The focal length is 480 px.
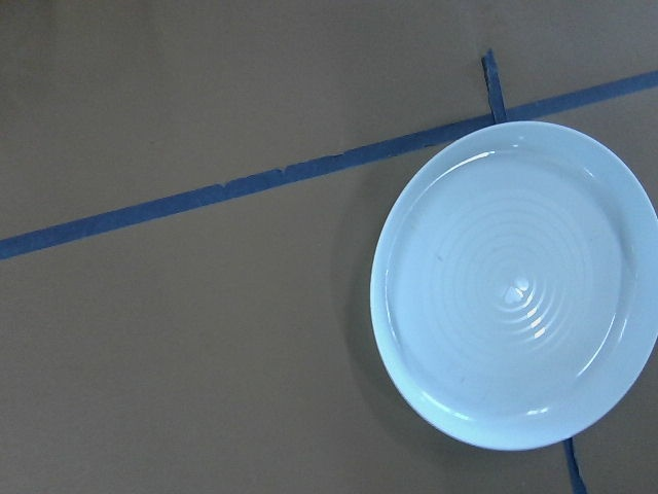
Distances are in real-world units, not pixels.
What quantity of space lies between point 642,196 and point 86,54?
0.32 m

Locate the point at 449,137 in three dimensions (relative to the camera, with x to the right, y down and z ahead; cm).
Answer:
(7.1, -6.7, 28.4)

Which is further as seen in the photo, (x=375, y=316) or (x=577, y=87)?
(x=577, y=87)

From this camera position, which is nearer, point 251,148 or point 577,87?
point 251,148

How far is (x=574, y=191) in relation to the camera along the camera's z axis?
0.950 feet

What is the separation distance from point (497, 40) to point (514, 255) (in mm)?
132

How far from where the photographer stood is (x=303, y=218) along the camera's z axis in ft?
0.88

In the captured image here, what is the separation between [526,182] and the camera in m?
0.28

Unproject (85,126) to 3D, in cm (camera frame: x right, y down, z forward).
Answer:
(-12.6, -6.4, 24.6)

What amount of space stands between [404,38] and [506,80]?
0.07 metres

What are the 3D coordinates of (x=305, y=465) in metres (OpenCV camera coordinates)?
(-0.014, 0.124, 0.276)

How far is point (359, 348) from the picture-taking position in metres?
0.28

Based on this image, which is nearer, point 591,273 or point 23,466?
point 23,466

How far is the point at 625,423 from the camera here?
31.6 centimetres

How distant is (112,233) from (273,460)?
15.4 centimetres

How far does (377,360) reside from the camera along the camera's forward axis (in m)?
0.28

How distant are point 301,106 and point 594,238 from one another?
195 millimetres

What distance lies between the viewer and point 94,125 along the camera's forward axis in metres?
0.25

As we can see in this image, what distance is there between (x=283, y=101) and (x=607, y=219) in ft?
0.68

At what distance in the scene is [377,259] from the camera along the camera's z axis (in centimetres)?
27.4

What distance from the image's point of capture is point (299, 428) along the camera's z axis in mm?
274
